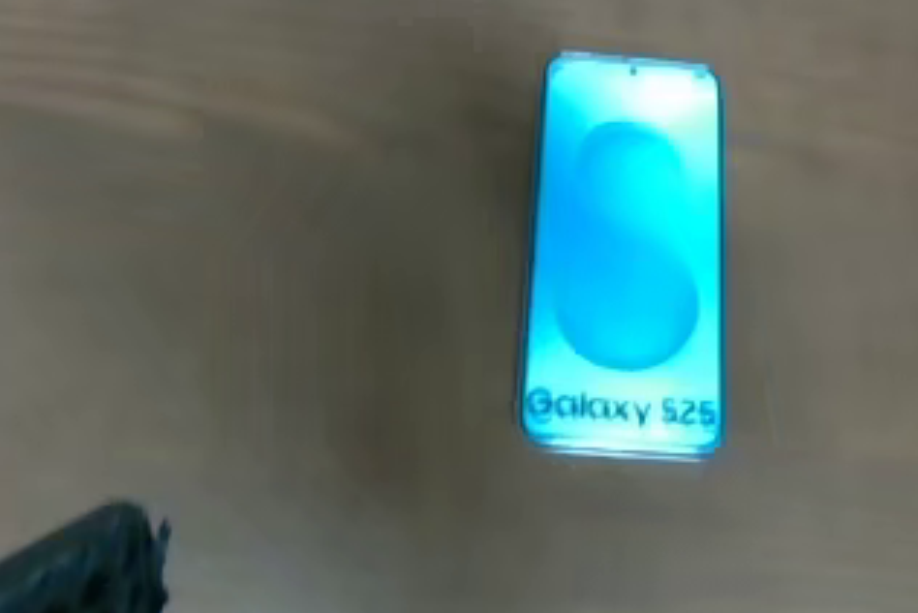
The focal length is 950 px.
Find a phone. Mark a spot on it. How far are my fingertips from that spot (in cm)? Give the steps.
Where the fingertips would meet: at (573, 562), depth ≈ 9.5 cm
Phone: at (623, 297), depth ≈ 32.9 cm
Ahead = object depth - fingertip depth = 32.9 - 9.5 = 23.4 cm
Right of the fingertips ≈ 1.5 cm
Down from the fingertips ≈ -1.0 cm
Total distance = √(ahead² + right² + down²) = √(23.4² + 1.5² + (-1.0)²) = 23.5 cm
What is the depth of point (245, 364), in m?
0.311
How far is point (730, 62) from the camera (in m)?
0.382
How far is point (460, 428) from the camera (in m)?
0.313
